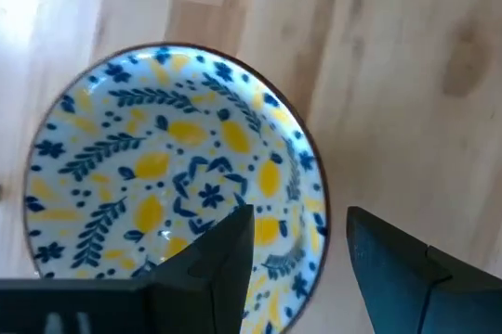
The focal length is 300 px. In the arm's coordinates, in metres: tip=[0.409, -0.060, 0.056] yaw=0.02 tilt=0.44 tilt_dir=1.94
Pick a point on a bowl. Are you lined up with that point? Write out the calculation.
Bowl: at (171, 143)
Where the gripper would land: (305, 221)
Offset right in the image ≈ -0.067 m
Offset up in the image ≈ 0.034 m
Image right, in the arm's axes = (cos(yaw), sin(yaw)) = (cos(0.02), sin(0.02)) = (1.000, 0.020)
Image up, in the arm's axes = (-sin(yaw), cos(yaw)) = (-0.020, 1.000)
Move = offset right × image right + offset up × image up = -0.067 × (1.000, 0.020) + 0.034 × (-0.020, 1.000) = (-0.068, 0.033) m
New position = tip + move = (0.409, -0.060) + (-0.068, 0.033) = (0.341, -0.027) m
Distance to move = √((-0.068)² + 0.033²) = 0.076 m
Lined up (within 0.02 m)? 0.076 ≥ 0.02, so no
